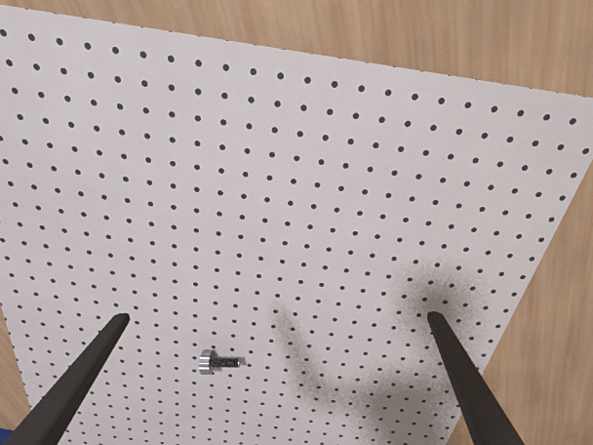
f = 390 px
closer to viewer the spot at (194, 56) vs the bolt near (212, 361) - The spot at (194, 56).
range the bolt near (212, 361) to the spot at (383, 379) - 147 mm.
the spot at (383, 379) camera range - 334 mm.
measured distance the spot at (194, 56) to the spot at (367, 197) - 135 mm.
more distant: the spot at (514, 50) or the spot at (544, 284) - The spot at (544, 284).
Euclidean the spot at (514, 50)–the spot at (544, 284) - 167 mm.
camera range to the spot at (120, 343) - 331 mm.
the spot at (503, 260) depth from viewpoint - 273 mm.
